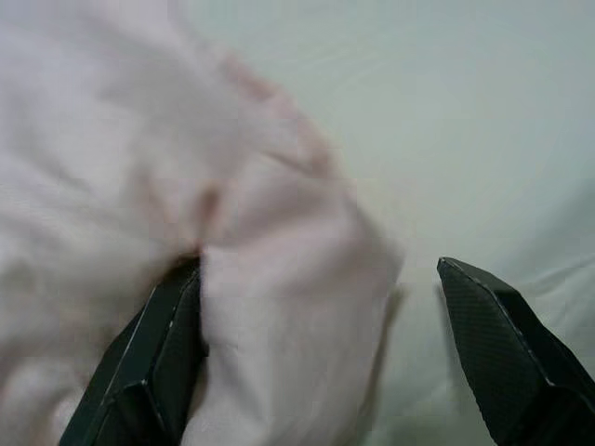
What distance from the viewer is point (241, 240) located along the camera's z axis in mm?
90

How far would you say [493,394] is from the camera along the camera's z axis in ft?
0.272

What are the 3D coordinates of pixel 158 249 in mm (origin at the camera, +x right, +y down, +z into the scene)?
(-32, 7, 87)

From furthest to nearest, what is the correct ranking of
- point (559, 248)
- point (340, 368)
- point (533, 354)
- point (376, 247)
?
point (559, 248) > point (376, 247) > point (340, 368) > point (533, 354)

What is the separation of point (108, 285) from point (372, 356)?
71mm

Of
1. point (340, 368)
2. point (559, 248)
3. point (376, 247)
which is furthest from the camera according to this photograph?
point (559, 248)

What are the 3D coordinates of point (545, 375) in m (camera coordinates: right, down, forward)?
(0.043, 0.027, 0.066)

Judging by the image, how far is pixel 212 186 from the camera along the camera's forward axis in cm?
9.6

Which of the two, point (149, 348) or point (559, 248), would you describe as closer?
point (149, 348)

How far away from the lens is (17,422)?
7.6cm

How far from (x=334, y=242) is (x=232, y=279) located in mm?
26

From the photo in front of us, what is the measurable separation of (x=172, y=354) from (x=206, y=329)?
0.011 metres

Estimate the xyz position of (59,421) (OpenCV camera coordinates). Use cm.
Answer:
(-4.8, 4.1, 7.7)

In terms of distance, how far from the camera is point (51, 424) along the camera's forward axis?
0.252 feet

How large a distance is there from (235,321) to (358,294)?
0.119 ft

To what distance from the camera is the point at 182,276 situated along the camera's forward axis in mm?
85

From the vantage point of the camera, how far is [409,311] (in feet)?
0.419

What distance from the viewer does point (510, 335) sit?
0.076 m

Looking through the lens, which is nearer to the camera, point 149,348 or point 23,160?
point 149,348

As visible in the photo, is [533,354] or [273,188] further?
[273,188]

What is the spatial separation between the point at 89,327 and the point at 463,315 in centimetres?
9.0

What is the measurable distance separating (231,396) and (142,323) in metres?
0.023

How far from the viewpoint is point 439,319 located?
0.127m
